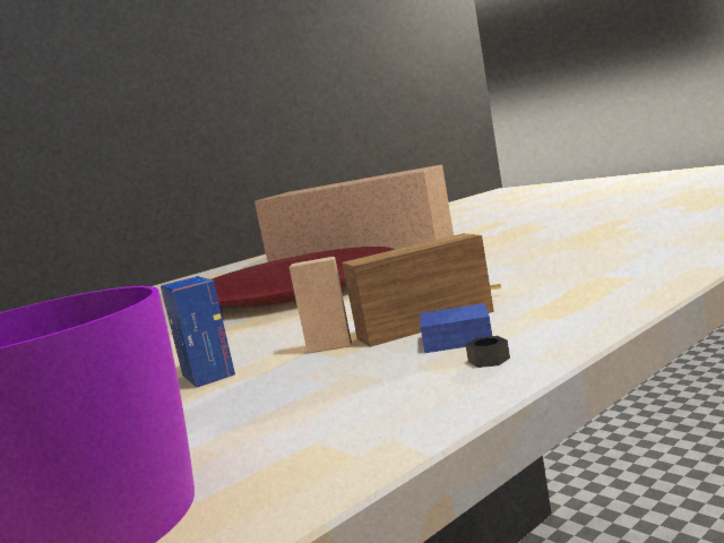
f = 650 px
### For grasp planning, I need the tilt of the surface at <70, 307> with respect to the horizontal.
89 deg

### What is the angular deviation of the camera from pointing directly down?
80 deg

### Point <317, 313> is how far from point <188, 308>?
3.1 inches

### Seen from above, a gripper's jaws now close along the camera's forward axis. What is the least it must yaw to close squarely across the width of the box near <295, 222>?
19 deg

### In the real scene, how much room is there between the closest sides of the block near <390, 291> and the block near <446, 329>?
0.5 inches

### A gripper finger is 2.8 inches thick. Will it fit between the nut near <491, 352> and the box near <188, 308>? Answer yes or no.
Yes

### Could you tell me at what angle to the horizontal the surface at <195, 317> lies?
90 deg

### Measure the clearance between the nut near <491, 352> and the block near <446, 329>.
0.7 inches

